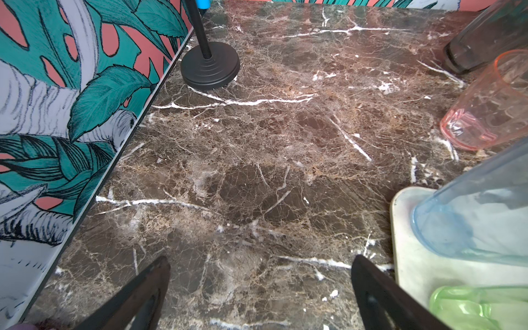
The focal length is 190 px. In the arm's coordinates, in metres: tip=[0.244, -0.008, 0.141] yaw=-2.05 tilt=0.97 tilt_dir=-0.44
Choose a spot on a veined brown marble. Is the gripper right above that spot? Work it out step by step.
Veined brown marble: pixel (261, 172)
Where the gripper would land: (262, 268)
Offset right in the image ≈ 0.000 m
Offset up in the image ≈ 0.112 m
Image right, in the arm's axes = (cos(yaw), sin(yaw)) = (cos(-2.05), sin(-2.05)) = (-0.461, -0.887)
Image up, in the arm's axes = (-sin(yaw), cos(yaw)) = (0.887, -0.461)
Move = offset right × image right + offset up × image up = 0.000 × (-0.461, -0.887) + 0.112 × (0.887, -0.461) = (0.099, -0.052) m
Goal = tip + move = (0.244, -0.008) + (0.099, -0.052) = (0.343, -0.060) m
Length of the move = √(0.099² + (-0.052)²) = 0.112 m
Lined up (within 0.02 m)? 0.112 ≥ 0.02, so no
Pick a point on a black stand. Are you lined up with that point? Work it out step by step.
Black stand: pixel (209, 69)
Where the gripper would land: (262, 268)
Offset right in the image ≈ -0.090 m
Offset up in the image ≈ 0.297 m
Image right, in the arm's axes = (cos(yaw), sin(yaw)) = (cos(-2.05), sin(-2.05)) = (-0.461, -0.887)
Image up, in the arm's axes = (-sin(yaw), cos(yaw)) = (0.887, -0.461)
Move = offset right × image right + offset up × image up = -0.090 × (-0.461, -0.887) + 0.297 × (0.887, -0.461) = (0.305, -0.057) m
Goal = tip + move = (0.244, -0.008) + (0.305, -0.057) = (0.549, -0.065) m
Length of the move = √(0.305² + (-0.057)²) = 0.310 m
Lined up (within 0.02 m)? 0.310 ≥ 0.02, so no
